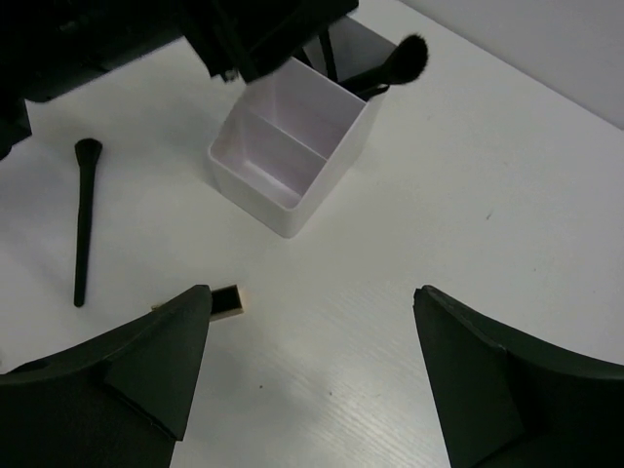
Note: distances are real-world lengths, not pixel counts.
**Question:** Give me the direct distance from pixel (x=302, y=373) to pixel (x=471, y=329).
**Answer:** The real-world distance between pixel (x=302, y=373) and pixel (x=471, y=329) is approximately 26.1 cm.

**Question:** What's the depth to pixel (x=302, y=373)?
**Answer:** The distance between the lens and pixel (x=302, y=373) is 33.5 cm.

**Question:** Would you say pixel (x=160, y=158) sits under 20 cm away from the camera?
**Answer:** no

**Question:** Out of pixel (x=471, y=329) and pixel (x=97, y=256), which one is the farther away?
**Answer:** Between pixel (x=471, y=329) and pixel (x=97, y=256), the one lying at greater depth is pixel (x=97, y=256).

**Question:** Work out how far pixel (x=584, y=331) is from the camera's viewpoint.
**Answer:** The range from the camera to pixel (x=584, y=331) is 37.7 cm.

